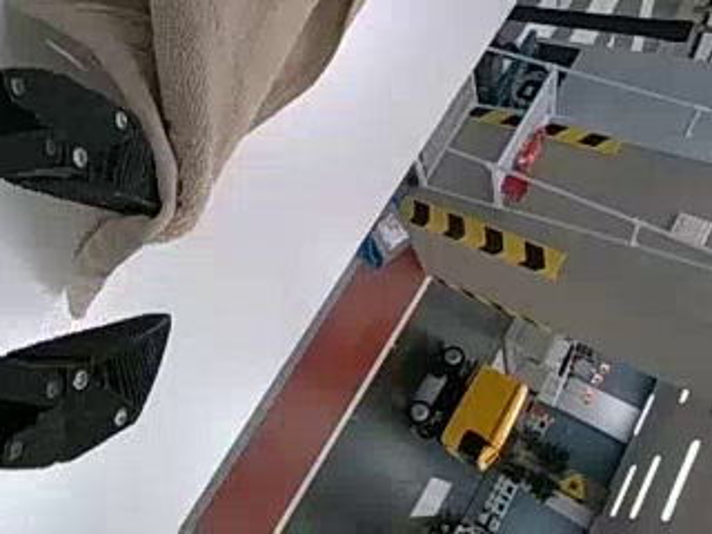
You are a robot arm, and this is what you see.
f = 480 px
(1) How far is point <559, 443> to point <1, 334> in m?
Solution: 14.66
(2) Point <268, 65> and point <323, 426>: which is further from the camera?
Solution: point <323, 426>
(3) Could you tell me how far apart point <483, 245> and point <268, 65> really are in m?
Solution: 2.00
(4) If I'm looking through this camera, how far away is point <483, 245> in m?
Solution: 2.23
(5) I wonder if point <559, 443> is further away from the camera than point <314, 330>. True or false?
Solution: true
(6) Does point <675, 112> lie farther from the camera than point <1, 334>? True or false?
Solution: true
